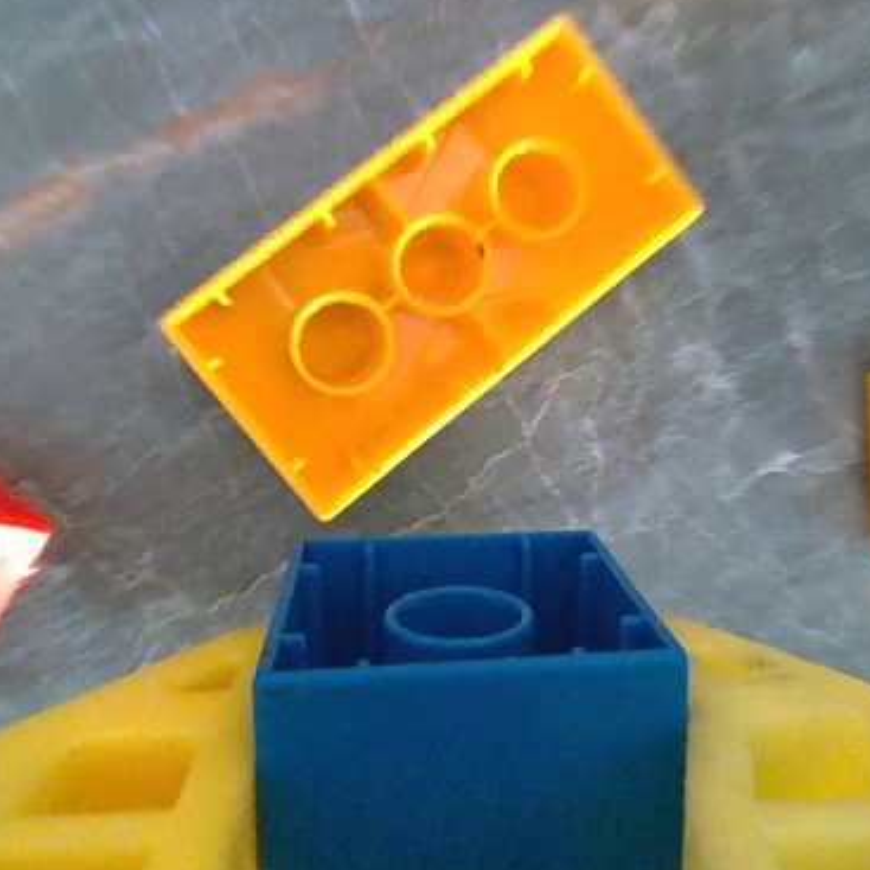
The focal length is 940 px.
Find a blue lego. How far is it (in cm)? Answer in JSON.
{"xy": [472, 728], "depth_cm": 6.8}
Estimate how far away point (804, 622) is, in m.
0.156
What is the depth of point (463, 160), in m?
0.123
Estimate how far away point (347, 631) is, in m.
0.092
